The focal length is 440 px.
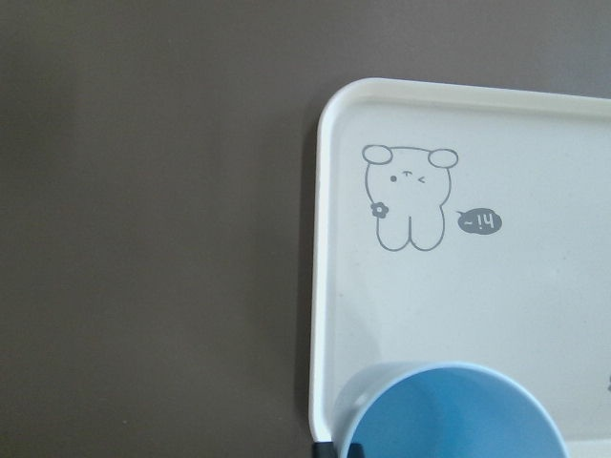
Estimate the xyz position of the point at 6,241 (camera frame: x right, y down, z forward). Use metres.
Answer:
(-0.154, 0.005, 0.227)

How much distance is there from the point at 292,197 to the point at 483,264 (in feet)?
0.400

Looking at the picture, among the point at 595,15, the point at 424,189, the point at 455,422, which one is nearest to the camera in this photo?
the point at 455,422

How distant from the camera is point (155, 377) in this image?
0.233 m

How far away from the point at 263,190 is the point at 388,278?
8.7 centimetres

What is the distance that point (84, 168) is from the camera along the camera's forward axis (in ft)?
0.775

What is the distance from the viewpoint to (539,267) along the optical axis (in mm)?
272

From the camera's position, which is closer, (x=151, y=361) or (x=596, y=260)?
(x=151, y=361)

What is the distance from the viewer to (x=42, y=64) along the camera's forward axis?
0.237 meters

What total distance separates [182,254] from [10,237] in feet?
0.284

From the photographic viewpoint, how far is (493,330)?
0.264 m

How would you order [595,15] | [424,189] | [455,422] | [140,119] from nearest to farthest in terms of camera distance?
[455,422] → [140,119] → [424,189] → [595,15]

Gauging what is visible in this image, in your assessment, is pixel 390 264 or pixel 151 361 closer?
pixel 151 361

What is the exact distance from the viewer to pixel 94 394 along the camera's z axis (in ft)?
0.747

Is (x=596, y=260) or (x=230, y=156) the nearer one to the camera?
(x=230, y=156)

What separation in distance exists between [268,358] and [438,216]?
129 mm

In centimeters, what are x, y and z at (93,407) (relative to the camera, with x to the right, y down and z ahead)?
(-10.9, 9.0, 22.7)

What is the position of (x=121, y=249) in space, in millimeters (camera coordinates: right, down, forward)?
(-98, 10, 236)

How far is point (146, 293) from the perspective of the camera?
236 mm

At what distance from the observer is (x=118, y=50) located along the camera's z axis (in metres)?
0.244

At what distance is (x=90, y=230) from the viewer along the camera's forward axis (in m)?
0.234

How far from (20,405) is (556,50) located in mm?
376

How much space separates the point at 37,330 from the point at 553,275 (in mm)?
294
